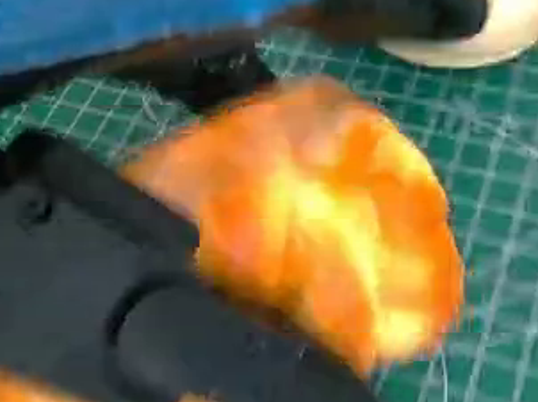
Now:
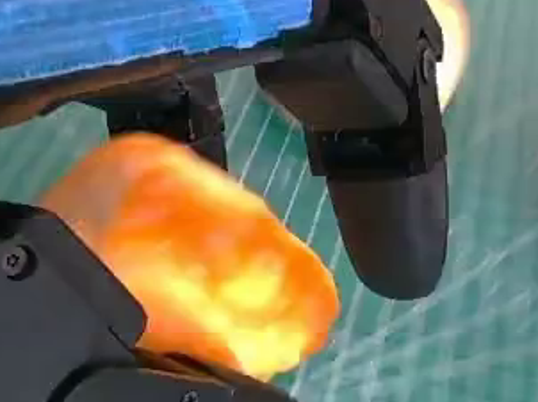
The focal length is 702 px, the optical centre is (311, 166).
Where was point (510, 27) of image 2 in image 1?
out of view
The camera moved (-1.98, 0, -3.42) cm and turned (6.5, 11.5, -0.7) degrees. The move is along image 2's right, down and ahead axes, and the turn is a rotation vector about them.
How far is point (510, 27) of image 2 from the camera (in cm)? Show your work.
Match in image 1: out of view, so can't triangulate
Estimated depth ≈ 29.4 cm
